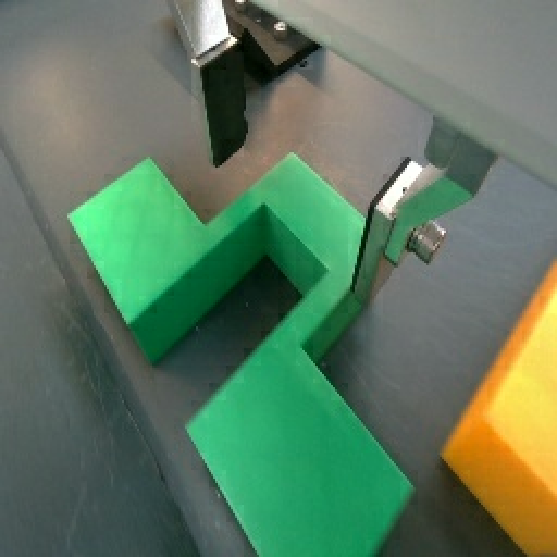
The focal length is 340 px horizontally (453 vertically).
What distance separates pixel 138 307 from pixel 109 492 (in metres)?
0.050

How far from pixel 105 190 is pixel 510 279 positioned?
20.5 cm

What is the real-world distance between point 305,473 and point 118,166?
0.607ft

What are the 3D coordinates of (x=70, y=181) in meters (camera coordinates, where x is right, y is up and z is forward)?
(-0.127, 0.046, 0.213)

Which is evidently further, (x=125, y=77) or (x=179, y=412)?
(x=125, y=77)

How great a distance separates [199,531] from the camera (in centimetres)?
12.7

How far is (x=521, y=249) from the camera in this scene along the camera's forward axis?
17.9cm

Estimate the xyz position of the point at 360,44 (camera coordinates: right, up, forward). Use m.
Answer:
(0.016, 0.031, 0.060)

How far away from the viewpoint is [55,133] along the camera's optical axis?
0.235m

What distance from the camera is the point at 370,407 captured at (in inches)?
5.73

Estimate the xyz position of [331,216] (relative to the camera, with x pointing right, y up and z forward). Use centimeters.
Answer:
(2.7, 2.1, 15.3)

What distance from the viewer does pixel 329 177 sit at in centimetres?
20.7

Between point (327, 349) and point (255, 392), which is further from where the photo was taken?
point (327, 349)

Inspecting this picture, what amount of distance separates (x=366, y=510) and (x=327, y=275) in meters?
0.066

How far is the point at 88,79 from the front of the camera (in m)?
0.263

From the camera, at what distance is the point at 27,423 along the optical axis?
4.64 inches

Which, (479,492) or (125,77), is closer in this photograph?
(479,492)

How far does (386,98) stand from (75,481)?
243mm

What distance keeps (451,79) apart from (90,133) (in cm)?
24.3

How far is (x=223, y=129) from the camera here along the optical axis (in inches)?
6.20

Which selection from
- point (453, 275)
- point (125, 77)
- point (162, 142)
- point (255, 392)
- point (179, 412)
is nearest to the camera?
point (255, 392)

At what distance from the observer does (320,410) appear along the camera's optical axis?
4.55 inches

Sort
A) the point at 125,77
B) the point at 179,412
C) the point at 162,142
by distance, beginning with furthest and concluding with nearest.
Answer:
the point at 125,77
the point at 162,142
the point at 179,412
